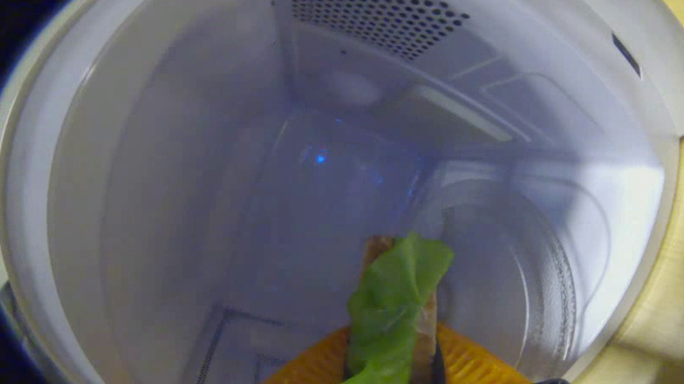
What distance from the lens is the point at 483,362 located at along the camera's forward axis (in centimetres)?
7.8

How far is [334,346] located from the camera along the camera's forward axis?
0.10 meters

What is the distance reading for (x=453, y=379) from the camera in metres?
0.07

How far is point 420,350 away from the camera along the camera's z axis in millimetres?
92

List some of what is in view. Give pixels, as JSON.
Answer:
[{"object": "glass turntable", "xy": [514, 272]}, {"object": "food", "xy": [391, 331]}]

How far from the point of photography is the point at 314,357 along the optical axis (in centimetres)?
9.5

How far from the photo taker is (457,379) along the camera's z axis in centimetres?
7.0
